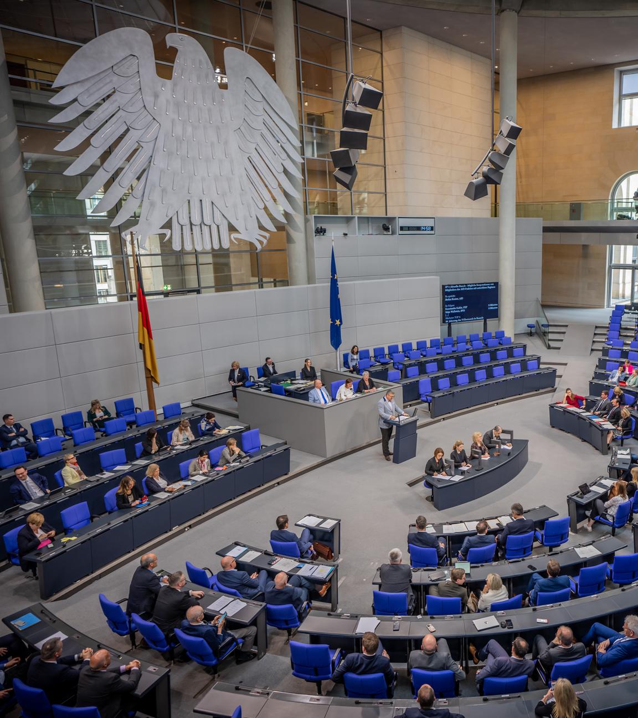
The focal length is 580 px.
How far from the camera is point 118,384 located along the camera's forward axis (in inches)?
527

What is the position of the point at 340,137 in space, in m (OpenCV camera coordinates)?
(0.39, -3.98, 10.45)

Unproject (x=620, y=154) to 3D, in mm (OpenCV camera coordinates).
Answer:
(12674, -8601, 24422)

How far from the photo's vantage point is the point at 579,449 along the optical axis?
458 inches

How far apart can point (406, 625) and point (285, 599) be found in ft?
4.27

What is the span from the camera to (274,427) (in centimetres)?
1229

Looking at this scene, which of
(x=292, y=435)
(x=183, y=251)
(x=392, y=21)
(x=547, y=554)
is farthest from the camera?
(x=392, y=21)

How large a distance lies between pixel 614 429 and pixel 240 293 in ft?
31.1

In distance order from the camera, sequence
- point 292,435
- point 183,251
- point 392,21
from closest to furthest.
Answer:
point 292,435 → point 183,251 → point 392,21

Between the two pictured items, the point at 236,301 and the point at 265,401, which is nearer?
the point at 265,401

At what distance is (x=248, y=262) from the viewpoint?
57.0 ft

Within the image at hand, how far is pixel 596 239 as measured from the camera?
72.8 ft

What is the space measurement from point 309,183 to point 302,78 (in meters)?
3.30

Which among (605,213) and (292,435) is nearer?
(292,435)

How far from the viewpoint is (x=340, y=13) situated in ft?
60.8

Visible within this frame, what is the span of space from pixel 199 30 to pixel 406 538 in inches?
567

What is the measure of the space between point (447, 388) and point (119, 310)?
26.6ft

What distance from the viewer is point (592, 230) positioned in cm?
2230

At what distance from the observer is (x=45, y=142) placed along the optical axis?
13523 millimetres

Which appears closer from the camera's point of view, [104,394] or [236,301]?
[104,394]

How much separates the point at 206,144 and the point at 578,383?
11.9 m

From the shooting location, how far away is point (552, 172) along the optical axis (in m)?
26.3

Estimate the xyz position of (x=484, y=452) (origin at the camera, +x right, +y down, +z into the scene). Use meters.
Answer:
(2.86, 1.62, 10.01)
